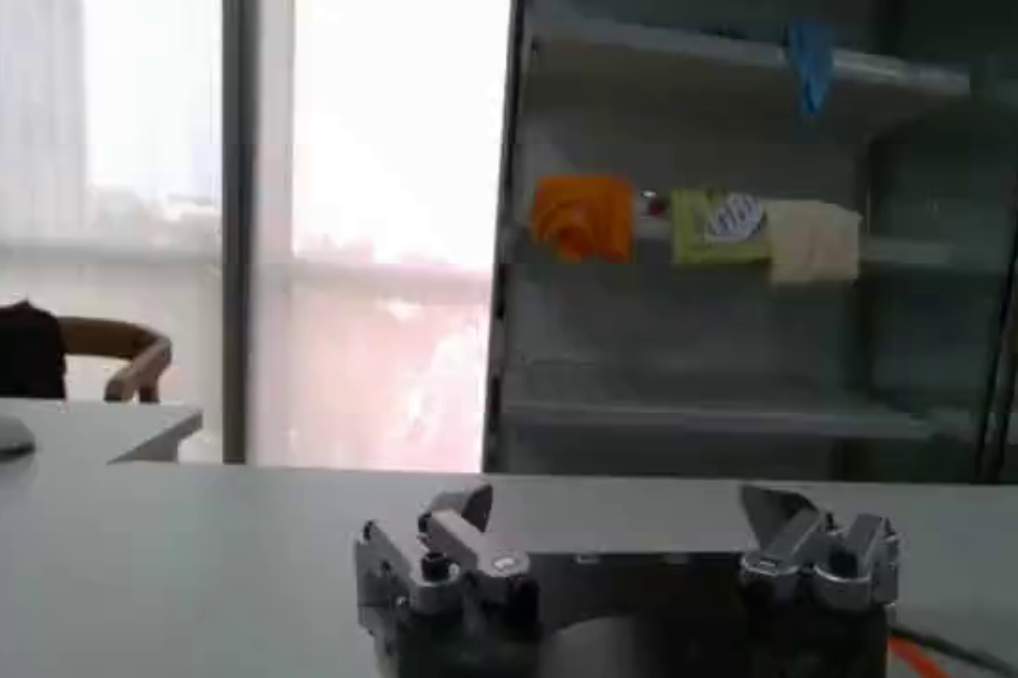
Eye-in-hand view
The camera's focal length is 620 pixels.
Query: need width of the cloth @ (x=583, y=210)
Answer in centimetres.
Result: 18.0 centimetres.
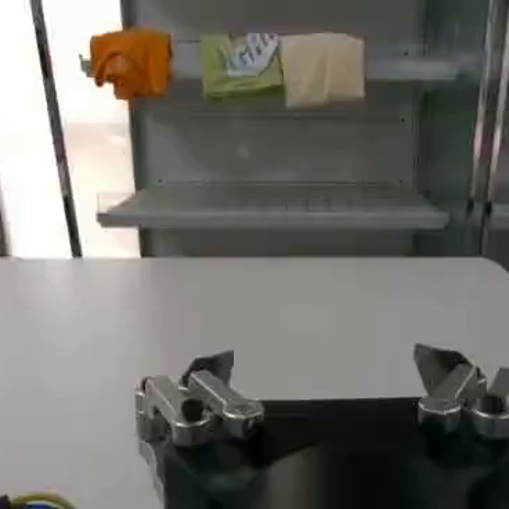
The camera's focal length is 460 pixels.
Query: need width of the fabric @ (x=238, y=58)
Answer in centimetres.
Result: 18.1 centimetres.
